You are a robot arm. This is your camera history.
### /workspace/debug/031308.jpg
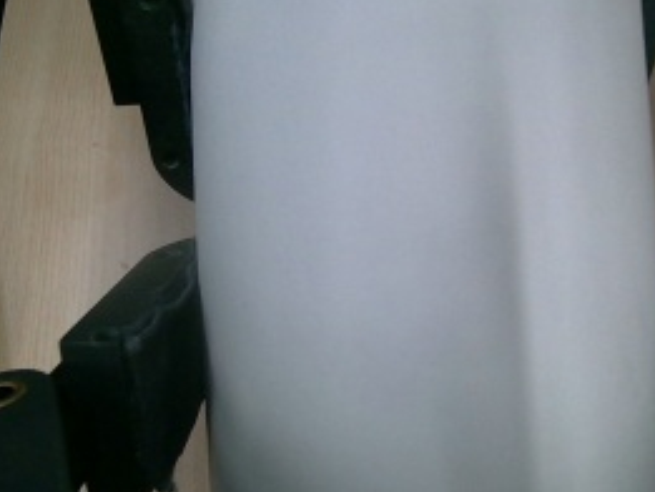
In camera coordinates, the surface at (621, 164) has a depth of 68mm.
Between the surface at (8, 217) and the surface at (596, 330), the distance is 216mm.
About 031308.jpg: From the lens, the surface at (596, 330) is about 65mm away.
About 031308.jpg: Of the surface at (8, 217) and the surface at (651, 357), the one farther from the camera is the surface at (8, 217).
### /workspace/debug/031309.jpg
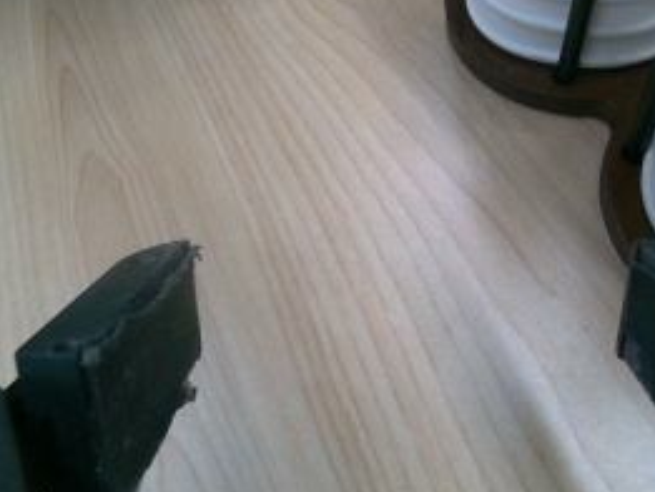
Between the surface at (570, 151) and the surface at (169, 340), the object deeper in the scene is the surface at (570, 151).
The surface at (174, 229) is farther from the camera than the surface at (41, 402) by 146mm.
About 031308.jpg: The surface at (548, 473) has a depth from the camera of 62mm.
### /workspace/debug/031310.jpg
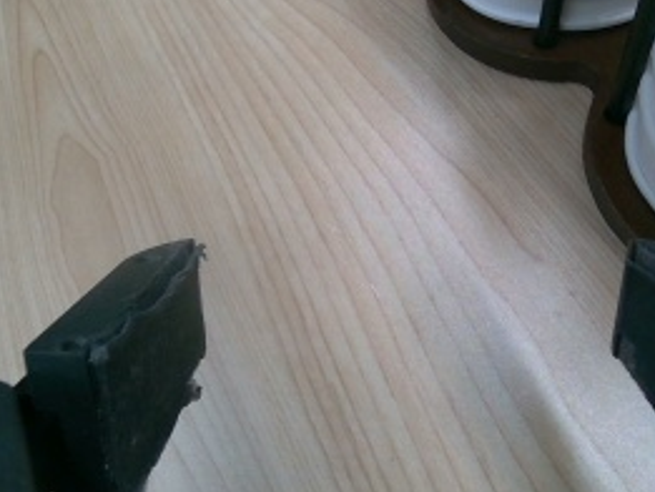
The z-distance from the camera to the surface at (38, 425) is 69mm.
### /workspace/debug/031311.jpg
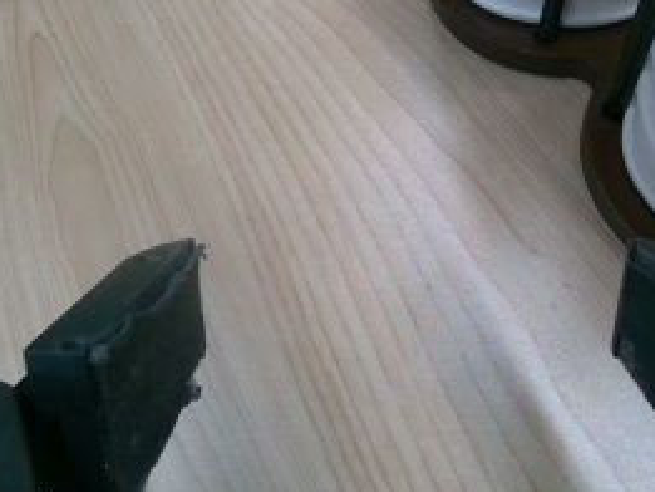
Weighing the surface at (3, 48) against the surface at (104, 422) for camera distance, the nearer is the surface at (104, 422).
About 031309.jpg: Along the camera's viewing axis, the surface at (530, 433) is 150mm out.
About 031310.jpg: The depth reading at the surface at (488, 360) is 154mm.
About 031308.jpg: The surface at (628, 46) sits 71mm from the camera.
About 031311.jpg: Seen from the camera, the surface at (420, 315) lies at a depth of 165mm.
